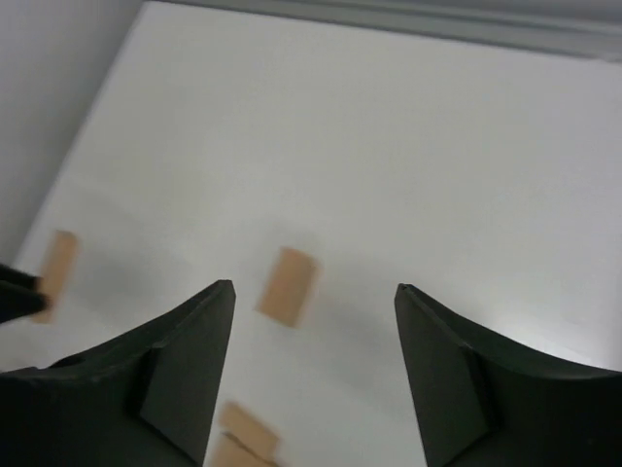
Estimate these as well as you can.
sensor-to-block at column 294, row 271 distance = 0.45 metres
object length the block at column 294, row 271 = 0.08 metres
